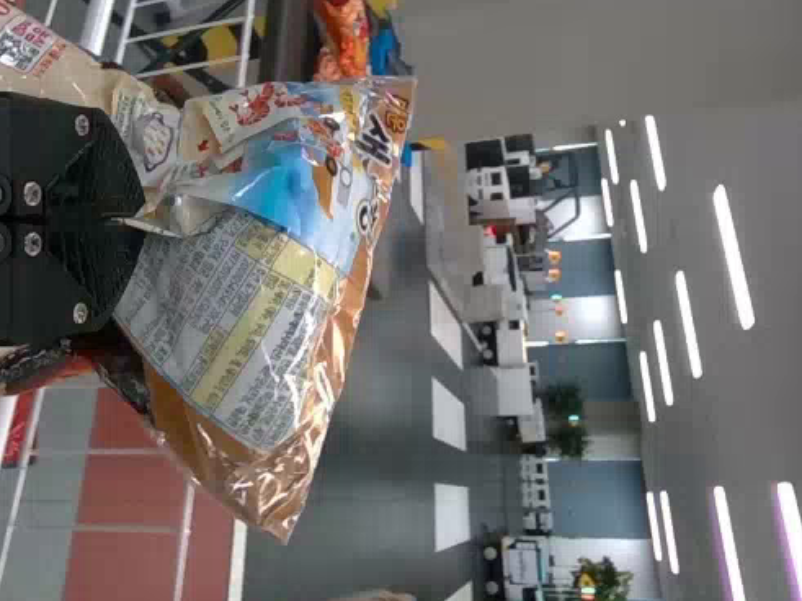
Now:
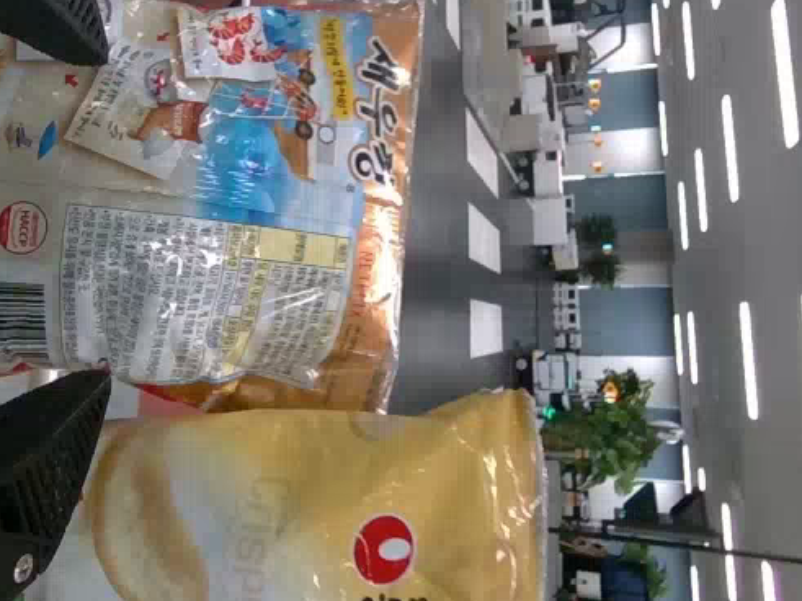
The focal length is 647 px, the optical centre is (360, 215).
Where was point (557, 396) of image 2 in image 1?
[530, 591]
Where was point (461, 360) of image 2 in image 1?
[425, 550]
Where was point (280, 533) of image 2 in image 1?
out of view
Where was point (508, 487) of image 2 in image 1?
out of view
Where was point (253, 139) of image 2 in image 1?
moved
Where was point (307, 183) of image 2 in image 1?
moved
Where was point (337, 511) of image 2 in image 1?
out of view
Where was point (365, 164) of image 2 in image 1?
moved
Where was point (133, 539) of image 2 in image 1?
out of view
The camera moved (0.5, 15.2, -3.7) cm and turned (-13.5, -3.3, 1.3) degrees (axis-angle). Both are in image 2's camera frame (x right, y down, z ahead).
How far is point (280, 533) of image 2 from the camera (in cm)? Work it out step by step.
In image 1: out of view, so can't triangulate
Estimated depth ~ 16.6 cm
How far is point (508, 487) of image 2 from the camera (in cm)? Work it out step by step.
In image 1: out of view, so can't triangulate
Estimated depth ~ 16.4 cm
